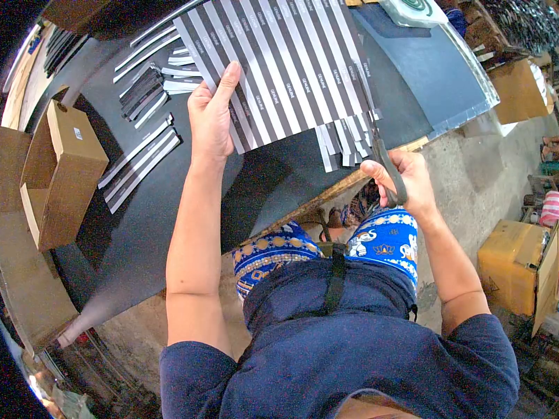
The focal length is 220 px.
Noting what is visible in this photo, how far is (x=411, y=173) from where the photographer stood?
0.224m

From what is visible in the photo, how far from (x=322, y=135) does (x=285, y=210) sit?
12.8cm

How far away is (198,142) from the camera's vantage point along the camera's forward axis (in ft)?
0.747

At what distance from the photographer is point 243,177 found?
0.320m

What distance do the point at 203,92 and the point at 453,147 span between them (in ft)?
5.009

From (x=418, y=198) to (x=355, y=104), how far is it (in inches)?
5.43

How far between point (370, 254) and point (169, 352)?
398 mm

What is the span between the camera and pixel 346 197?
3.445ft

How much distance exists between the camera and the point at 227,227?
0.324 metres

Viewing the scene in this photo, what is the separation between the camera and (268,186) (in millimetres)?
320

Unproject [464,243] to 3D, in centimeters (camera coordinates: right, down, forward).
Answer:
(132.4, 26.1, 110.7)

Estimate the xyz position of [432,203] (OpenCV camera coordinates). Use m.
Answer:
(0.192, -0.007, 0.221)

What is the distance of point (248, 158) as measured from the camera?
0.318 meters

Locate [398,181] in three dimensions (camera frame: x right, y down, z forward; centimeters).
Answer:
(13.3, -3.1, 21.4)

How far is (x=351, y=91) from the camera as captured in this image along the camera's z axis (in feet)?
0.696

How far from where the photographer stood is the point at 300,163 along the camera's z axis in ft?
1.044
